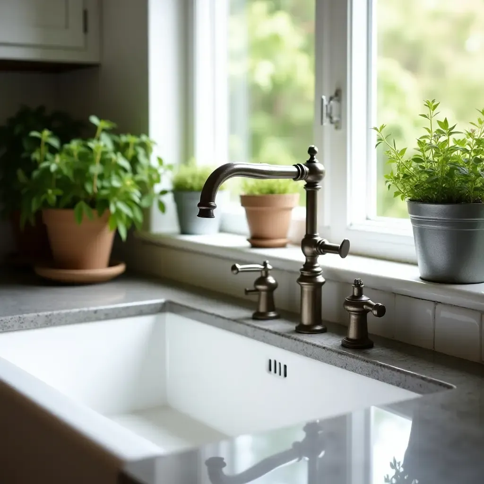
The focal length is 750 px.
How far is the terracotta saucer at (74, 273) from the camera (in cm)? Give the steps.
Endpoints: (36, 273), (125, 271)
True span ≈ 24.5 cm
Span in the image = √((125 − 36)² + (273 − 271)²) = 89 px
Distance from the camera = focal length × true span / span in the image = 750 × 24.5 / 89 = 206.5 cm
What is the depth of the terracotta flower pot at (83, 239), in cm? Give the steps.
Endpoints: (47, 231), (115, 231)
True span ≈ 18.8 cm
Span in the image = 115 − 47 = 68 px
Distance from the camera = focal length × true span / span in the image = 750 × 18.8 / 68 = 207.4 cm
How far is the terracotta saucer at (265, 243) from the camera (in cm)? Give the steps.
Endpoints: (249, 242), (287, 243)
True span ≈ 9.7 cm
Span in the image = √((287 − 249)² + (243 − 242)²) = 38 px
Distance from the camera = focal length × true span / span in the image = 750 × 9.7 / 38 = 191.4 cm
